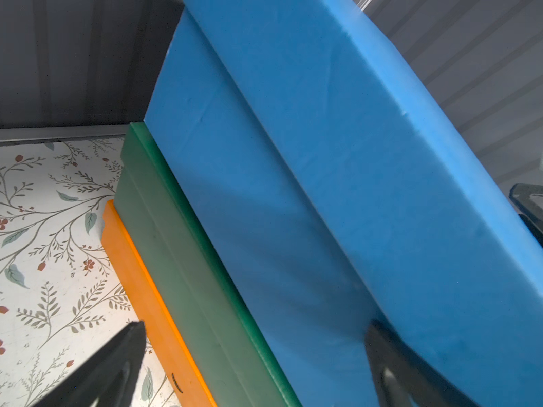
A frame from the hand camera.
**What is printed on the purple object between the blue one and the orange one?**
That object is green, not purple, and looks plain.

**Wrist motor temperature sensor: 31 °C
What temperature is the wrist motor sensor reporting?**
The wrist motor sensor is reporting 31 °C.

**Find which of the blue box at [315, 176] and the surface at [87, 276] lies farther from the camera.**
surface at [87, 276]

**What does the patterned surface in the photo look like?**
It is a pale surface decorated with curling branches, leaves and small reddish berries or flowers.

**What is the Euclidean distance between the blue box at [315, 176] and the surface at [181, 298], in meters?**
0.163

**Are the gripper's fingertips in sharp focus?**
No, they are blurry.

